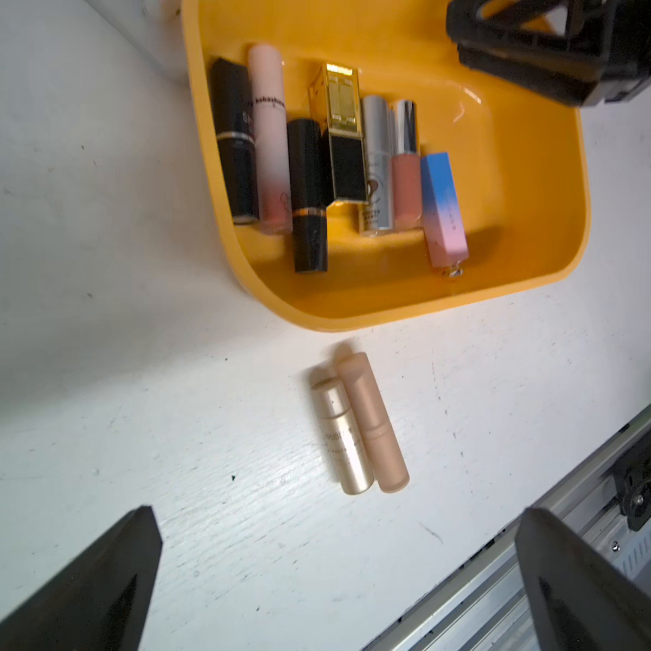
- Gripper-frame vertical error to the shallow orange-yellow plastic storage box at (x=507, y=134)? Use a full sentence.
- The up/down offset of the shallow orange-yellow plastic storage box at (x=507, y=134) from the tool axis, in the tool frame, is 8.1 cm up.
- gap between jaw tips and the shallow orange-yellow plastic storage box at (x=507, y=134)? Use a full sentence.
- Measured at the fingertips, my distance to the shallow orange-yellow plastic storage box is 29.5 cm.
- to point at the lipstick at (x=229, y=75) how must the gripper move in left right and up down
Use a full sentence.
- The sideways and vertical offset from the gripper's axis to the lipstick at (x=229, y=75) is 6.2 cm to the left and 10.8 cm up.
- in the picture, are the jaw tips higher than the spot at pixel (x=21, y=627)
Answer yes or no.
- Yes.
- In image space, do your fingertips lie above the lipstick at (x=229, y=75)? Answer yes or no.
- No.
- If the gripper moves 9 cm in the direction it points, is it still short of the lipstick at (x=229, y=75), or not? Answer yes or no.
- Yes
